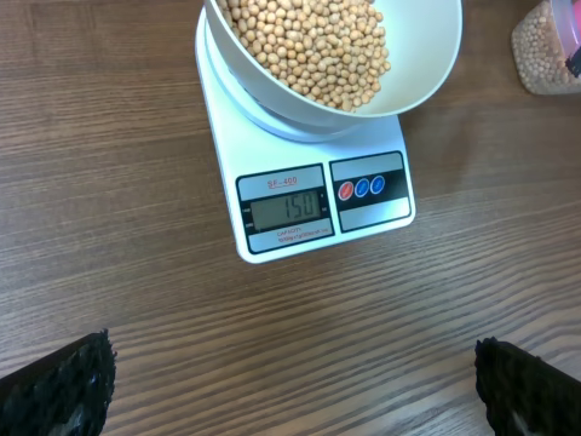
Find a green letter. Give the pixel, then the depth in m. No green letter in view, so I can't say.
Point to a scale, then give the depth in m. column 322, row 200, 0.295 m
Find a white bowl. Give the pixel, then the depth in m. column 431, row 55, 0.260 m
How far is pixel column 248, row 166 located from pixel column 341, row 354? 0.160 m.
